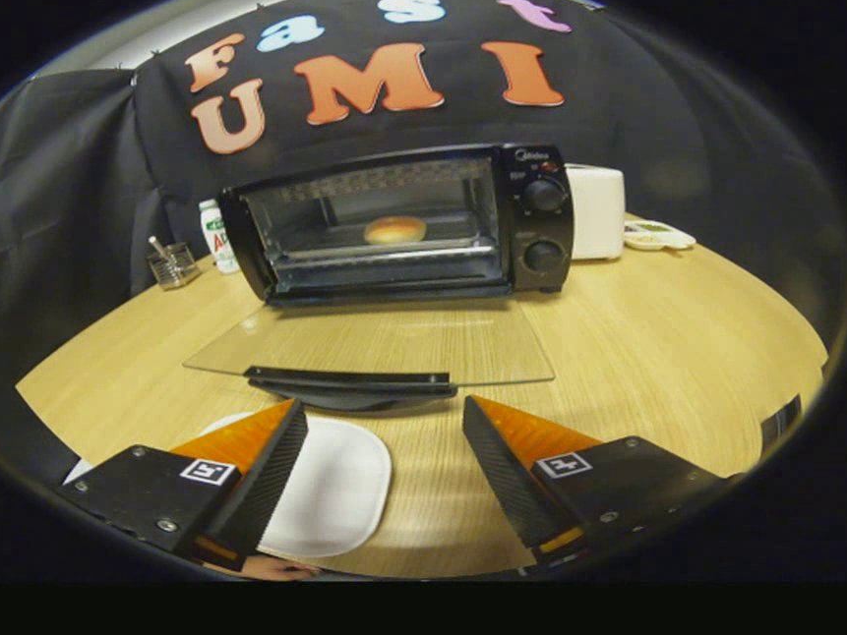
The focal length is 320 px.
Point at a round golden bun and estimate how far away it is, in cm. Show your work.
Position in the image: (395, 228)
Endpoints: (364, 230), (426, 230)
Apparent span = 426 − 364 = 62 px
Physical span ≈ 7.5 cm
Distance = focal length × physical span ÷ apparent span = 320 × 7.5 ÷ 62 = 38.7 cm
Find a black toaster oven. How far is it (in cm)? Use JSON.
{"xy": [541, 222], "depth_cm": 26.3}
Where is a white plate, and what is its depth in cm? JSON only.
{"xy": [333, 488], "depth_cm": 14.6}
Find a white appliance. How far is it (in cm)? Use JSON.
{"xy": [598, 211], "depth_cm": 32.7}
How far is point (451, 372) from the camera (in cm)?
24.0
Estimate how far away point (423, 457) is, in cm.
16.6
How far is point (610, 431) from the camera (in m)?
0.141
